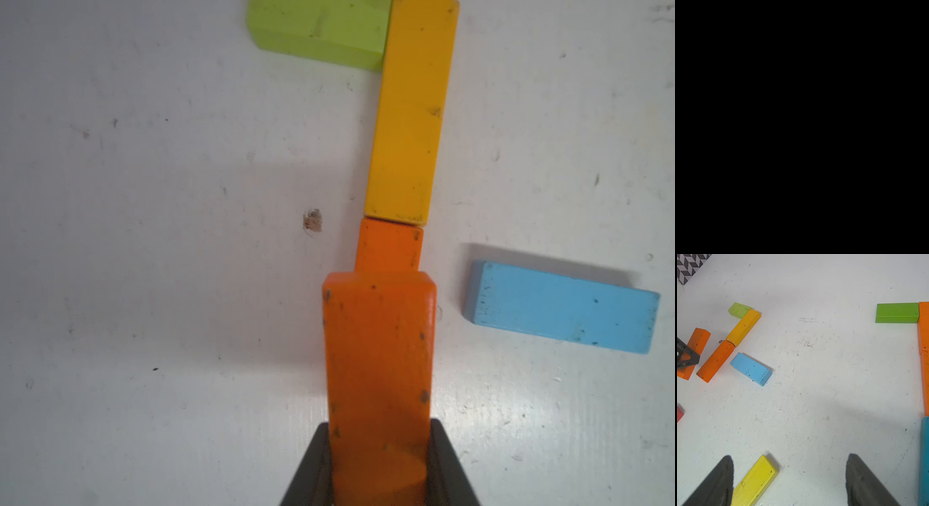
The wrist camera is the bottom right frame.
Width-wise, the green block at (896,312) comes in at 3.2 centimetres.
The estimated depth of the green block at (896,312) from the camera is 28.1 centimetres.
